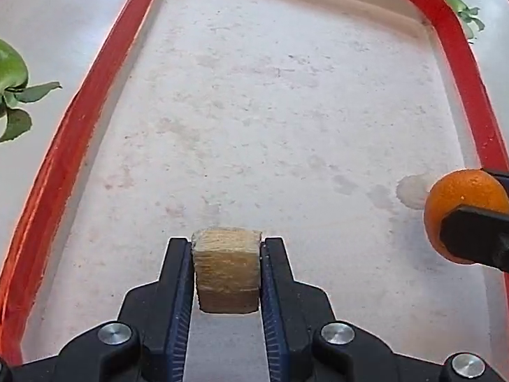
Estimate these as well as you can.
If the orange @ (461, 187) stays put and the small beige block @ (228, 254) is nudged so they separate, which way is the small beige block @ (228, 254) nudged, left or right, as the camera sees it?
Answer:
left
If you listed the objects in the order a Hebrew reader scans a line, which comes first, the small beige block @ (228, 254) or the orange @ (461, 187)?
Answer:
the orange
Compared with the orange @ (461, 187), does the small beige block @ (228, 254) have more room between it and the photo's top edge?
Answer:
yes
From which side should air be blown at the red-rimmed tray @ (49, 213) to move it toward the photo's middle, right or left?
Answer:
left
